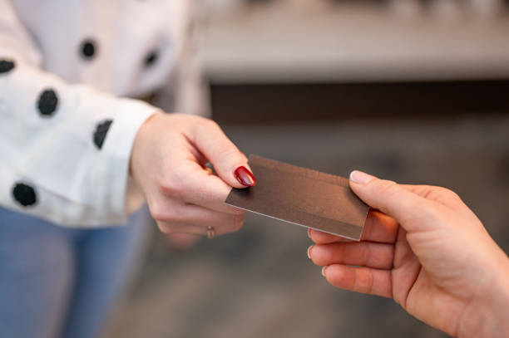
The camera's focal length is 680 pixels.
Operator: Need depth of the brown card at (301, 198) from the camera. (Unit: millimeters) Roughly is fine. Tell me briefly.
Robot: I'd estimate 404 mm.
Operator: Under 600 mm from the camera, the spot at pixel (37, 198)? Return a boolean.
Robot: true
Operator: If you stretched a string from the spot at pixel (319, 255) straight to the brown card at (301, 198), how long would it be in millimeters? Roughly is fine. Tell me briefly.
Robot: Around 40 mm, point to point.
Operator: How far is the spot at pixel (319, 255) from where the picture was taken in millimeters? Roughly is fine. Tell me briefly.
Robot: I'd estimate 419 mm.
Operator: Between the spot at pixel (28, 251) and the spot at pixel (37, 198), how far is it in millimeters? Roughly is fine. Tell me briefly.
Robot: Roughly 47 mm.
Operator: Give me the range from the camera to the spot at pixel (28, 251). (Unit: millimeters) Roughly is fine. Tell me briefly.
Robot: 445 mm, roughly.
